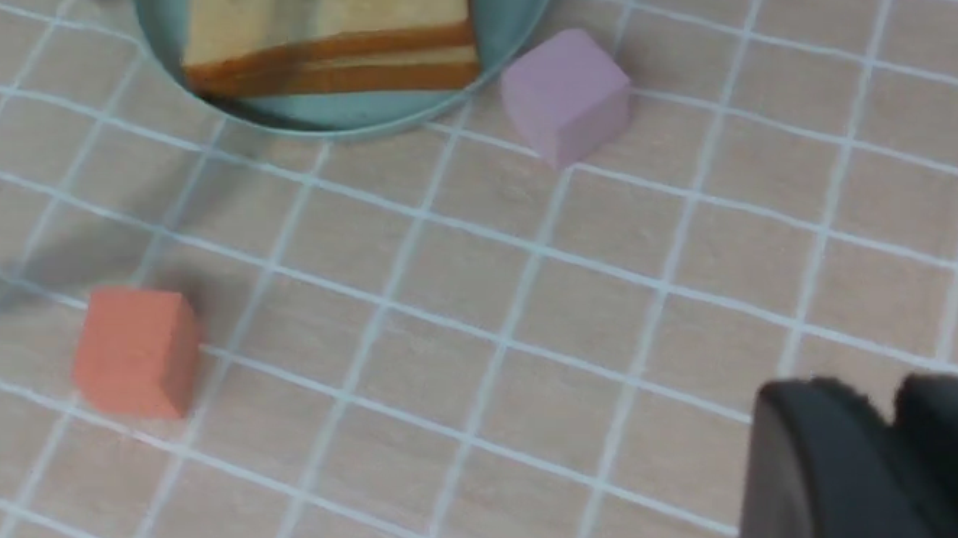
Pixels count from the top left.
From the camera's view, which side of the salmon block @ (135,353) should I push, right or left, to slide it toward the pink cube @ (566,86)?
Left
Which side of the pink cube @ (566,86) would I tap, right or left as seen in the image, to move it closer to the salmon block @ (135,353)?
Right
